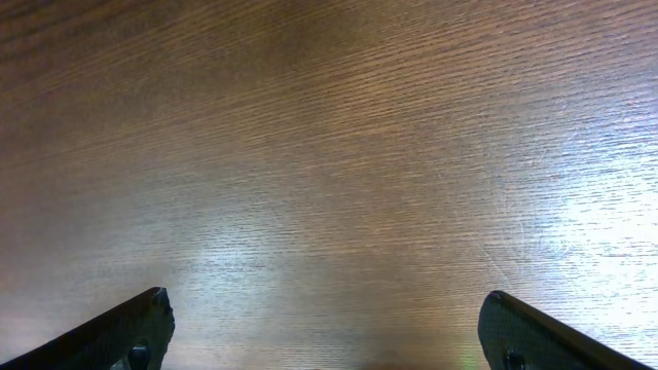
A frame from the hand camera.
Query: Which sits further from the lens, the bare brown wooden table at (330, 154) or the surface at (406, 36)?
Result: The bare brown wooden table at (330, 154).
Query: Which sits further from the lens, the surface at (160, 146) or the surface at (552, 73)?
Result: The surface at (160, 146).
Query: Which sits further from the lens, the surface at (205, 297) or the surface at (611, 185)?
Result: The surface at (205, 297).
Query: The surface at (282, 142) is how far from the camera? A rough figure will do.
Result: 204 mm.
